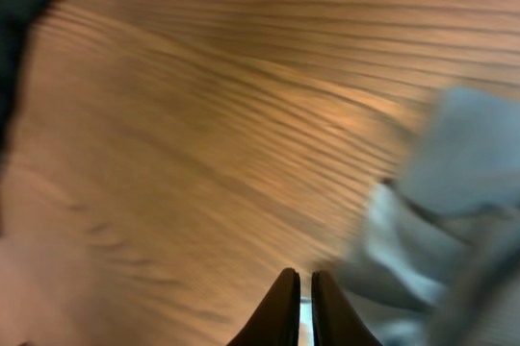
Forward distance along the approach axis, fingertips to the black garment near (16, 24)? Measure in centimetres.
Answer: 23.4 centimeters forward.
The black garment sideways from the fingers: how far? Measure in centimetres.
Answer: 25.9 centimeters left, roughly.
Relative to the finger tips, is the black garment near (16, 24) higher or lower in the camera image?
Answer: In the camera image, the black garment near (16, 24) appears higher than the finger tips.
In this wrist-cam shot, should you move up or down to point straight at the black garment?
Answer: Up from the camera's view.
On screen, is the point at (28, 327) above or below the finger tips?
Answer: The point at (28, 327) appears below the finger tips in the 2D image.
